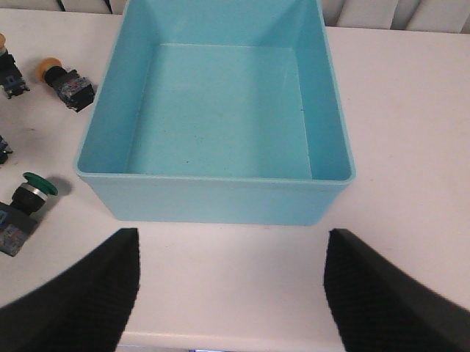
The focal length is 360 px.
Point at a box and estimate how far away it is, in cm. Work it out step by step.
Pixel: (213, 194)
Edge pixels: (93, 112), (341, 112)
Size in the image = 341 − 93 = 248 px
Physical size ≈ 23.4 cm
Distance from the camera = focal length × physical size / size in the image = 360 × 23.4 / 248 = 34.0 cm
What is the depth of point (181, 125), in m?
0.456
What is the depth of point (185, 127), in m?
0.455
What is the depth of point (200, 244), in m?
0.373
